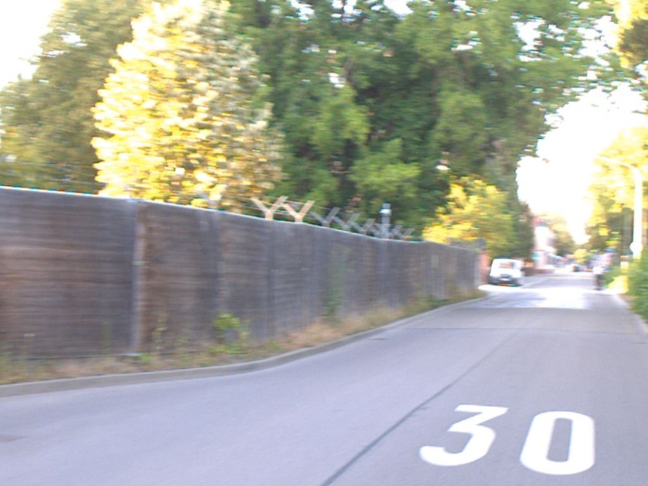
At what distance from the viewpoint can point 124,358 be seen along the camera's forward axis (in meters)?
16.6

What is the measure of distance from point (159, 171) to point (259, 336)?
604 cm

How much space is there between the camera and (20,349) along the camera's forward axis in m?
15.3

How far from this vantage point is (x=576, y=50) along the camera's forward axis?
45.9 m

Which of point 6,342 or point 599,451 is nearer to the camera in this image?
point 599,451

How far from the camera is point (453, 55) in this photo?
4039 centimetres

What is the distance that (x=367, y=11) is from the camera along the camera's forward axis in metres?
40.0

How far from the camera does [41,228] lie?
50.9 feet

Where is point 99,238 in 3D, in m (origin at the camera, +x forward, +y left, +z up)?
(16.25, 3.00, 0.05)

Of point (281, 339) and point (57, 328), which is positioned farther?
point (281, 339)

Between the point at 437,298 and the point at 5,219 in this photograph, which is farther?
the point at 437,298

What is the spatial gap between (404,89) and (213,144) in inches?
762

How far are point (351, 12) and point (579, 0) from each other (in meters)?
7.95

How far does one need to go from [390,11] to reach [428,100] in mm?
3162

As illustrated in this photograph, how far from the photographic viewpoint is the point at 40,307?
50.9 feet

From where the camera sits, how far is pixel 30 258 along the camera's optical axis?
15.4 m

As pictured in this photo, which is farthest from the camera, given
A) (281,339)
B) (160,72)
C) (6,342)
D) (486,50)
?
(486,50)

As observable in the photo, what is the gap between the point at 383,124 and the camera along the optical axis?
42.6m

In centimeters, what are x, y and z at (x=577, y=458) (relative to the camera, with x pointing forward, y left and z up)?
(996, -207, -168)

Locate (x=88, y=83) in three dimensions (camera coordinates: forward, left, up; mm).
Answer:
(28516, 5513, 3558)

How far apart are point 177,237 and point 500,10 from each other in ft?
84.0

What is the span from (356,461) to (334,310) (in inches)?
631

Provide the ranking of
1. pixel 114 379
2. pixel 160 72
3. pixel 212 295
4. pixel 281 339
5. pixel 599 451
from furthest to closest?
pixel 160 72 → pixel 281 339 → pixel 212 295 → pixel 114 379 → pixel 599 451
